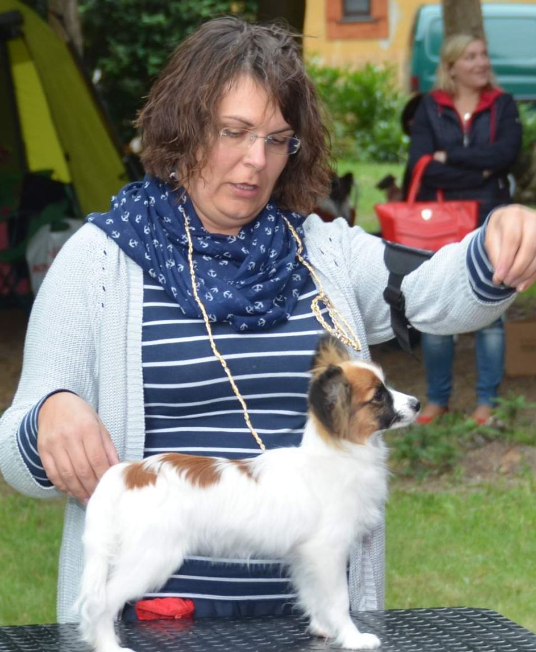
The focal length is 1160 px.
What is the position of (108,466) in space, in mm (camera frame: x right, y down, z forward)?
(-275, 241, 2002)

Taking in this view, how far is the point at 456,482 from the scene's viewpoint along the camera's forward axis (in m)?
5.89

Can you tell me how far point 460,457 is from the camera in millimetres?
6094

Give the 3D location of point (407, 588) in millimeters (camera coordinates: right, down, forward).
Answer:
(569, 1067, 4723)

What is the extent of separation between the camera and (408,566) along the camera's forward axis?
4.96 m

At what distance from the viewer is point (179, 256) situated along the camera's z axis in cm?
235

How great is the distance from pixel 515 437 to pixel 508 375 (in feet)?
4.37

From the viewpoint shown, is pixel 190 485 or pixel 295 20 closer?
pixel 190 485

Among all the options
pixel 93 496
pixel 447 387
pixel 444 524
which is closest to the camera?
pixel 93 496

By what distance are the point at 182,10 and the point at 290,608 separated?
1542 cm

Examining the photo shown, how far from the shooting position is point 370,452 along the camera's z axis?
2.07 meters

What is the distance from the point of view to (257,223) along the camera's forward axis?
8.07ft

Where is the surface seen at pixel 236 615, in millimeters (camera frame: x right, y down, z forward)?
(-61, 555, 2226)

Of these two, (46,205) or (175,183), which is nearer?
(175,183)

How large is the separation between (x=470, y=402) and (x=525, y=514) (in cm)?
184

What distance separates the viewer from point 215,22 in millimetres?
2481

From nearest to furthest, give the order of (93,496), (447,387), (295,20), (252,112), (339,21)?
(93,496), (252,112), (447,387), (295,20), (339,21)

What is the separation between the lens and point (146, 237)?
2.34 meters

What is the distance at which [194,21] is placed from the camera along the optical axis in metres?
16.8

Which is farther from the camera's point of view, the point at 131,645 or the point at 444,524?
the point at 444,524

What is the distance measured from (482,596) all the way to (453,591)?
117 millimetres

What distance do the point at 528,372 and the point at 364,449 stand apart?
18.7 feet

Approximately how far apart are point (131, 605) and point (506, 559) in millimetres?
3098
